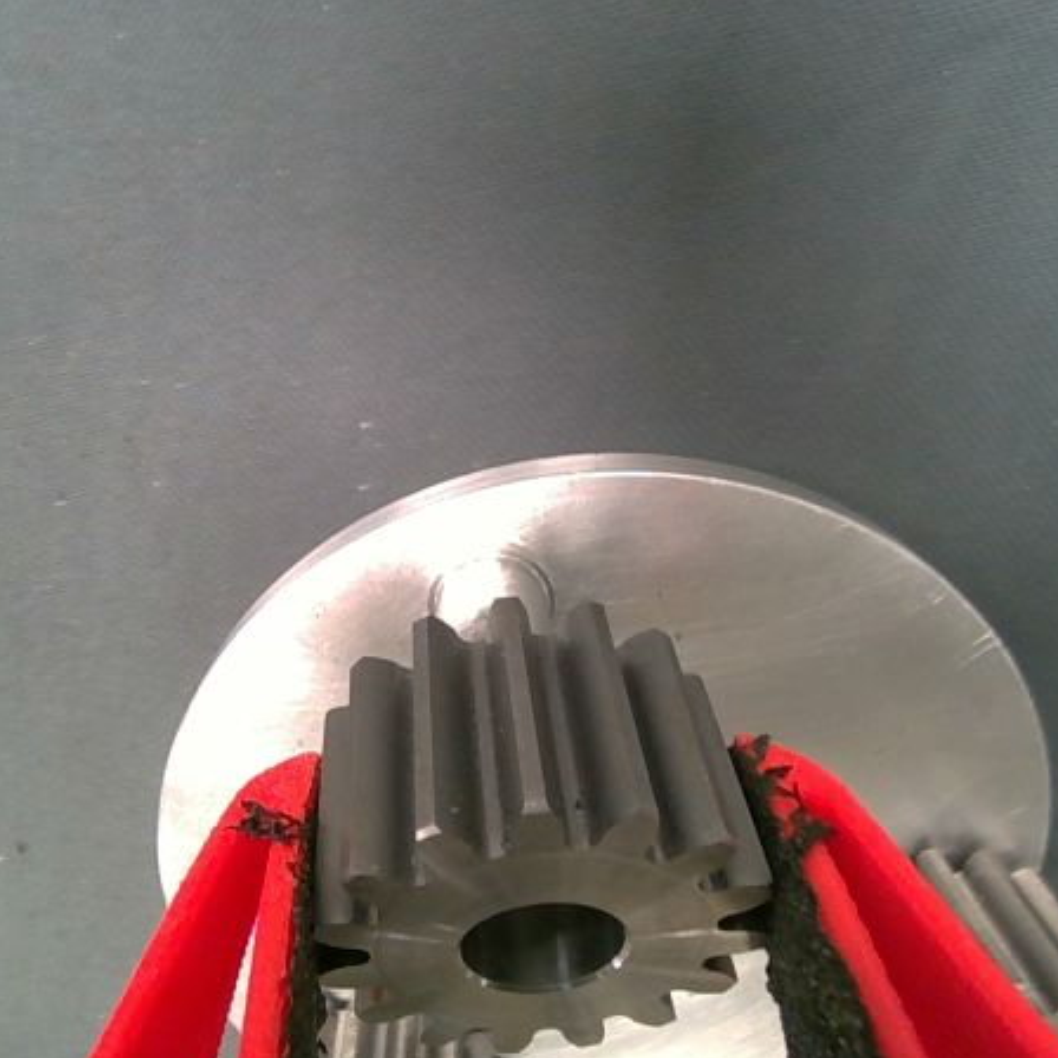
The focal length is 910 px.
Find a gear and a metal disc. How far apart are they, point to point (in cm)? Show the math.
Gear: pixel (541, 860), depth: about 7.7 cm
Metal disc: pixel (830, 643), depth: about 12.7 cm
Difference in the image plane: about 4.7 cm
Depth difference = 12.7 - 7.7 = 5.0 cm
Straight-line distance = sqrt(difference in the image plane^2 + depth difference^2) = sqrt(4.7^2 + 5.0^2) = 6.9 cm
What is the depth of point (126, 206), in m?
0.12
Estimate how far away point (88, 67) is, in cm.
11.0
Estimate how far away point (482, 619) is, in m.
0.12
